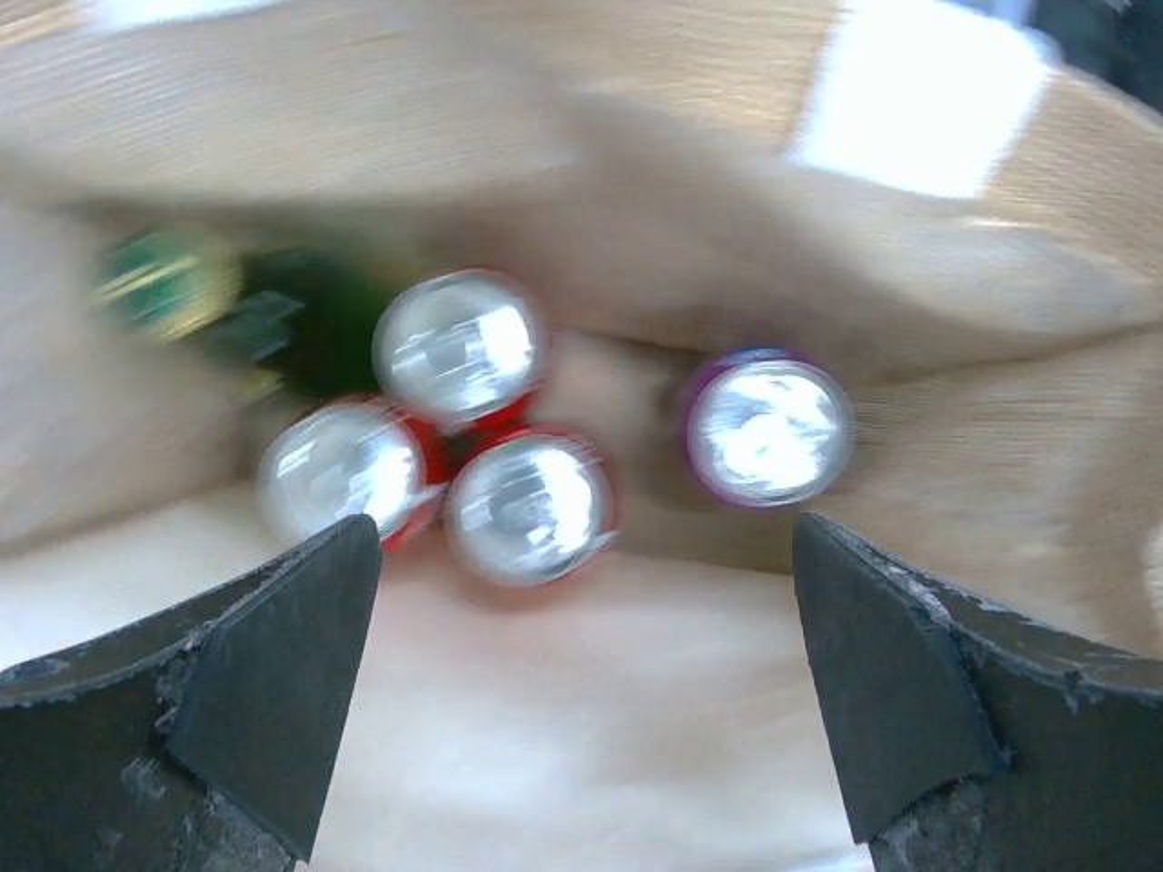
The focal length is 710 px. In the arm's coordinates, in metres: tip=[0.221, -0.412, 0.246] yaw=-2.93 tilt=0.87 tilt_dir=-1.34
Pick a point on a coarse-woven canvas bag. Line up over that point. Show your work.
Coarse-woven canvas bag: at (607, 149)
Where the gripper would land: (590, 484)
Error right in the picture ≈ 0.006 m
Error up in the picture ≈ 0.096 m
Picture right, in the arm's axes = (cos(yaw), sin(yaw)) = (cos(-2.93), sin(-2.93)) = (-0.978, -0.210)
Picture up, in the arm's axes = (-sin(yaw), cos(yaw)) = (0.210, -0.978)
Move = error right × picture right + error up × picture up = 0.006 × (-0.978, -0.210) + 0.096 × (0.210, -0.978) = (0.014, -0.095) m
Target = tip + move = (0.221, -0.412) + (0.014, -0.095) = (0.235, -0.507) m
Length of the move = √(0.014² + (-0.095)²) = 0.096 m
Already lined up (within 0.02 m)? 0.096 ≥ 0.02, so no
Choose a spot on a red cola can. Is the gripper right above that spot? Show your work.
Red cola can: at (462, 340)
Where the gripper would land: (590, 484)
Error right in the picture ≈ -0.047 m
Error up in the picture ≈ 0.053 m
Picture right, in the arm's axes = (cos(yaw), sin(yaw)) = (cos(-2.93), sin(-2.93)) = (-0.978, -0.210)
Picture up, in the arm's axes = (-sin(yaw), cos(yaw)) = (0.210, -0.978)
Move = error right × picture right + error up × picture up = -0.047 × (-0.978, -0.210) + 0.053 × (0.210, -0.978) = (0.057, -0.042) m
Target = tip + move = (0.221, -0.412) + (0.057, -0.042) = (0.278, -0.454) m
Length of the move = √(0.057² + (-0.042)²) = 0.071 m
Lined up (within 0.02 m)? 0.071 ≥ 0.02, so no
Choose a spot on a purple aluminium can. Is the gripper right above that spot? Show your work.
Purple aluminium can: at (769, 427)
Where the gripper would land: (590, 484)
Error right in the picture ≈ 0.066 m
Error up in the picture ≈ 0.021 m
Picture right, in the arm's axes = (cos(yaw), sin(yaw)) = (cos(-2.93), sin(-2.93)) = (-0.978, -0.210)
Picture up, in the arm's axes = (-sin(yaw), cos(yaw)) = (0.210, -0.978)
Move = error right × picture right + error up × picture up = 0.066 × (-0.978, -0.210) + 0.021 × (0.210, -0.978) = (-0.060, -0.034) m
Target = tip + move = (0.221, -0.412) + (-0.060, -0.034) = (0.161, -0.446) m
Length of the move = √((-0.060)² + (-0.034)²) = 0.069 m
Lined up (within 0.02 m)? 0.069 ≥ 0.02, so no
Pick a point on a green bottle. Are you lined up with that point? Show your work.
Green bottle: at (288, 317)
Where the gripper would land: (590, 484)
Error right in the picture ≈ -0.103 m
Error up in the picture ≈ 0.060 m
Picture right, in the arm's axes = (cos(yaw), sin(yaw)) = (cos(-2.93), sin(-2.93)) = (-0.978, -0.210)
Picture up, in the arm's axes = (-sin(yaw), cos(yaw)) = (0.210, -0.978)
Move = error right × picture right + error up × picture up = -0.103 × (-0.978, -0.210) + 0.060 × (0.210, -0.978) = (0.113, -0.037) m
Target = tip + move = (0.221, -0.412) + (0.113, -0.037) = (0.334, -0.449) m
Length of the move = √(0.113² + (-0.037)²) = 0.119 m
Lined up (within 0.02 m)? 0.119 ≥ 0.02, so no
